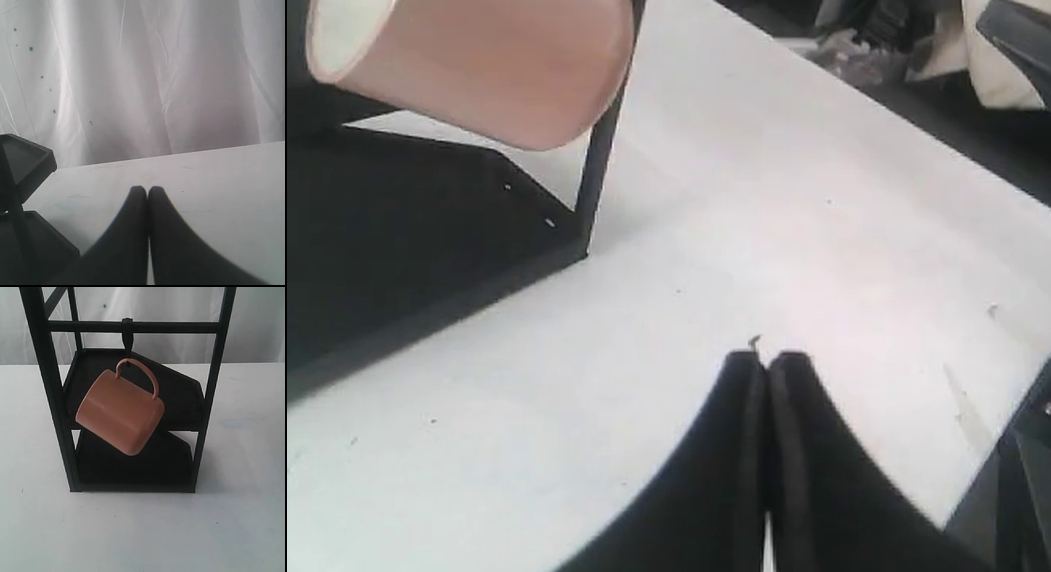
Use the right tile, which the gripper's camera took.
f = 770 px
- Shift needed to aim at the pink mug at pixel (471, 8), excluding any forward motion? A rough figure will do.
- Approximately 9 cm to the left and 4 cm up.
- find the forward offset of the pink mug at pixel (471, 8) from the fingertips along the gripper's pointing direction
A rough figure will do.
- Looks like 15 cm.
